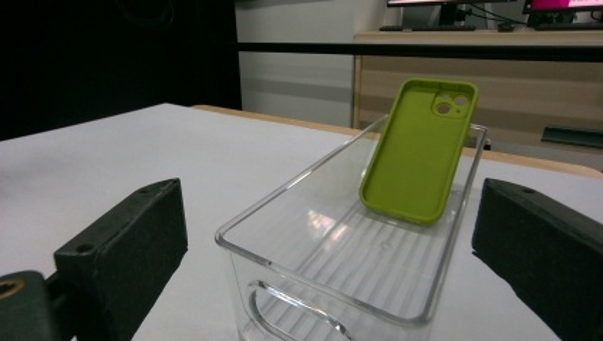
How far should the jaws open to grab the green phone case?
7.5 cm
